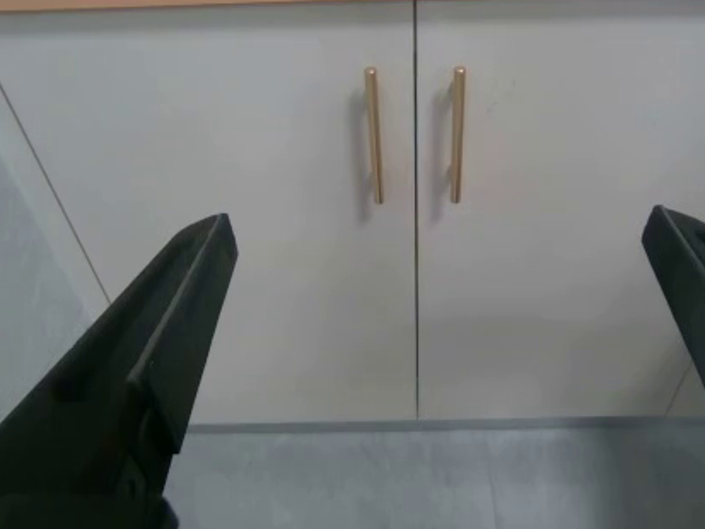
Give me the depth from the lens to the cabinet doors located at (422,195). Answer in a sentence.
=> The cabinet doors located at (422,195) sit 22.3 inches from the camera.
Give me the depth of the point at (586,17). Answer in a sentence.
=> The point at (586,17) sits 17.2 inches from the camera.
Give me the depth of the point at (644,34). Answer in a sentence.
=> The point at (644,34) sits 17.4 inches from the camera.
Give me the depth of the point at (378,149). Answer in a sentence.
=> The point at (378,149) sits 20.1 inches from the camera.
